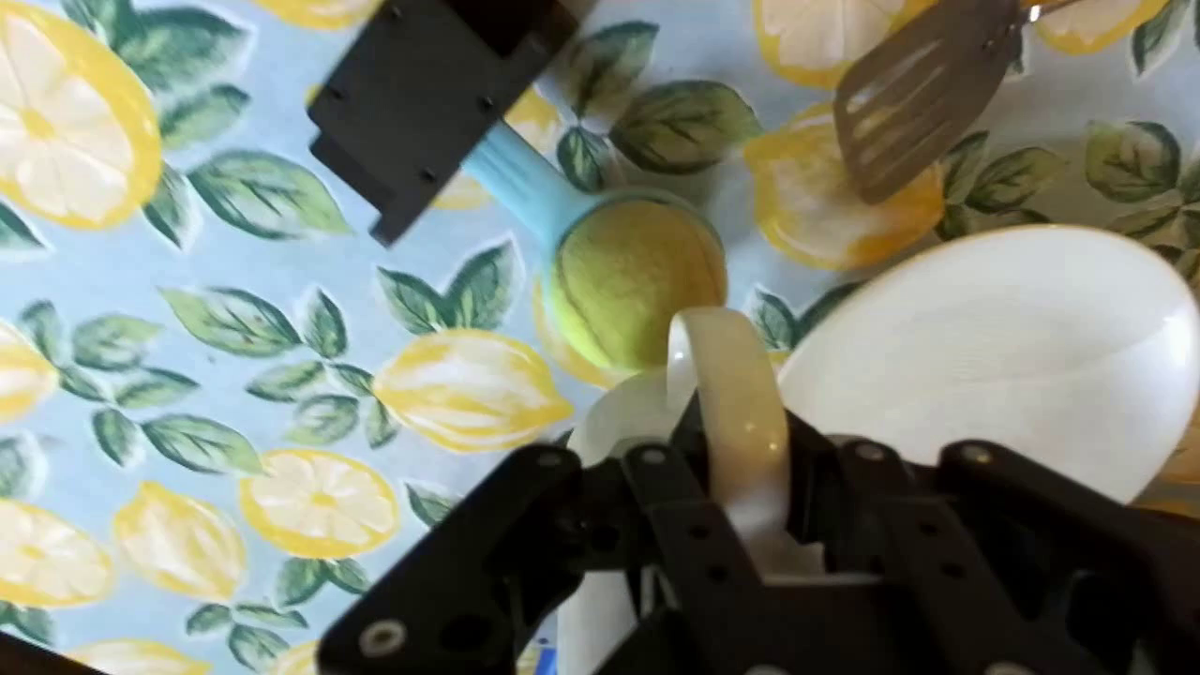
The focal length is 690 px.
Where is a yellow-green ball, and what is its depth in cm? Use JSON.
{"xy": [639, 261], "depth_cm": 23.2}
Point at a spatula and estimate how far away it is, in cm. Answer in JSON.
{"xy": [919, 87], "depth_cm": 24.9}
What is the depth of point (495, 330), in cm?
31.3
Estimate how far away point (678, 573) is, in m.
0.089
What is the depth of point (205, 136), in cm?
26.3
